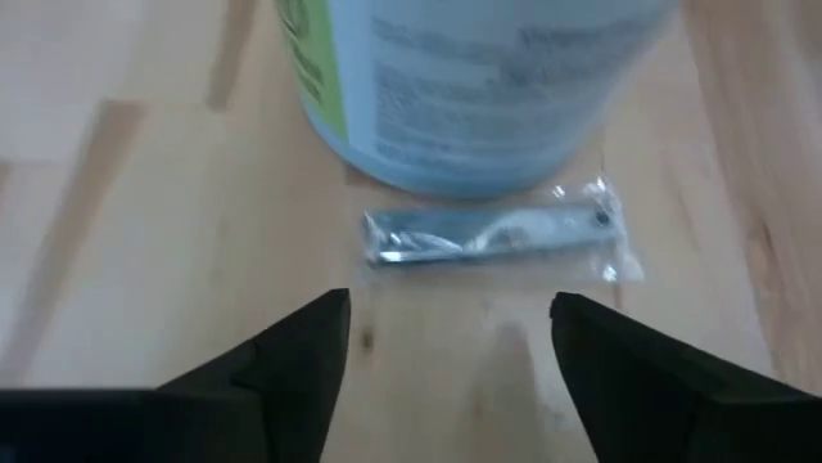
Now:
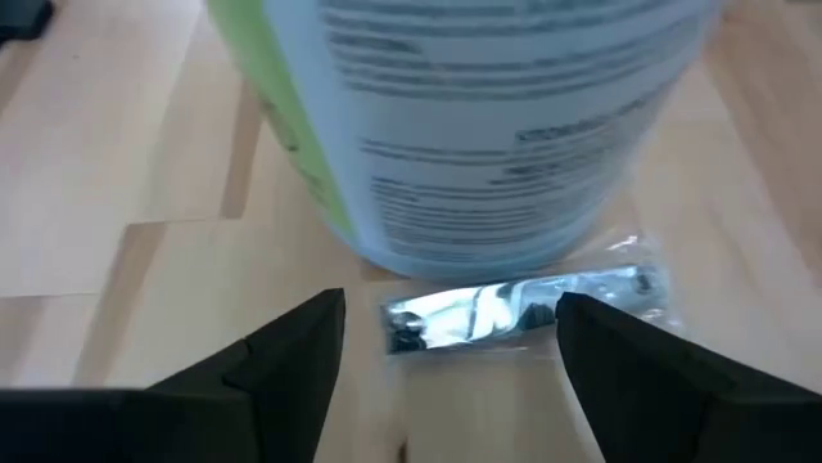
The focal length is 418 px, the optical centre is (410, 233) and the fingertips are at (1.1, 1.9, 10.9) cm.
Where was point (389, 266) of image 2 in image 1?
[373, 173]
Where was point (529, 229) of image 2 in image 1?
[514, 145]
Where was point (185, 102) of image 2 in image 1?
out of view
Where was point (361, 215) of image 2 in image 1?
[357, 110]
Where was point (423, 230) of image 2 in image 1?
[415, 133]
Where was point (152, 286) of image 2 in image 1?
[128, 167]
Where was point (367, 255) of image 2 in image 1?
[353, 159]
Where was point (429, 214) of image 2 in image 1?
[424, 114]
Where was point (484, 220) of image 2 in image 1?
[474, 128]
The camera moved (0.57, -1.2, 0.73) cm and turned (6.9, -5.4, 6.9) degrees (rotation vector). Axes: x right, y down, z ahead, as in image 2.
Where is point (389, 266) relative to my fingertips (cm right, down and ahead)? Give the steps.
In image 1: (373, 173)
Lens distortion: small
Without the rotation = (373, 173) rotated by (-6.9, 5.4, -6.9) degrees = (409, 226)
Shift in y = 226 - 266 = -40 px
Pixels from centre = 226 - 233 = -7 px
Depth = (focal length × move down - pixels from centre × move ahead) / shift = (418 × (-1.2) - (-7) × 0.73) / (-40) = (-501.6 - (-5.11)) / (-40) = -496.49 / (-40) = 12.4 cm
Right of the camera = (x - centre x) × depth / focal length = (389 - 410) × 12.4 / 418 = -0.6 cm
Down from the camera = (y - centre y) × depth / focal length = (266 - 233) × 12.4 / 418 = 1.0 cm
From the fingertips = (right, down, depth) - fingertips = (-0.6, 1.0, 12.4) - (1.1, 1.9, 10.9) = (-1.7, -0.9, 1.5) cm
If I closed now, would that point be between the fingertips? no
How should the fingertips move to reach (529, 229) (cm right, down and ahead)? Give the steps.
In image 1: (514, 145)
Lens distortion: small
Without the rotation = (514, 145) rotated by (-6.9, 5.4, -6.9) degrees = (546, 181)
Shift in y = 181 - 229 = -48 px
Pixels from centre = 181 - 233 = -52 px
Depth = (focal length × move down - pixels from centre × move ahead) / shift = (418 × (-1.2) - (-52) × 0.73) / (-48) = (-501.6 - (-37.96)) / (-48) = -463.64 / (-48) = 9.7 cm
Right of the camera = (x - centre x) × depth / focal length = (529 - 410) × 9.7 / 418 = 2.8 cm
Down from the camera = (y - centre y) × depth / focal length = (229 - 233) × 9.7 / 418 = -0.1 cm
From the fingertips = (right, down, depth) - fingertips = (2.8, -0.1, 9.7) - (1.1, 1.9, 10.9) = (1.7, -2.0, -1.2) cm
If I closed now, would that point be between the fingertips? no
